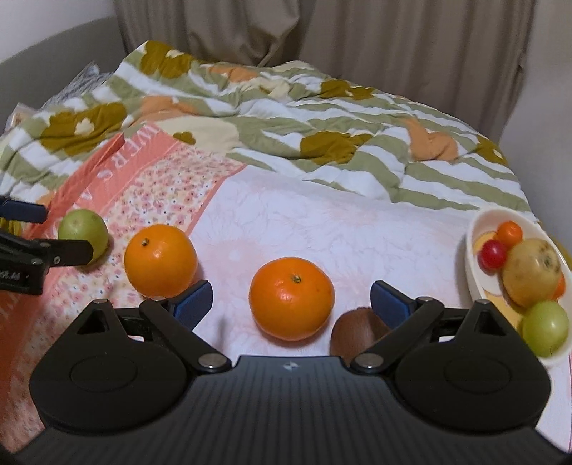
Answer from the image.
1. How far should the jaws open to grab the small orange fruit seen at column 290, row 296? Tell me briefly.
5.5 cm wide.
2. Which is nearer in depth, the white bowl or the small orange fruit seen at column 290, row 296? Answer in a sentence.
The small orange fruit is closer to the camera.
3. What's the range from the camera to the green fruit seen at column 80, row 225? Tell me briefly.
Around 17.9 cm.
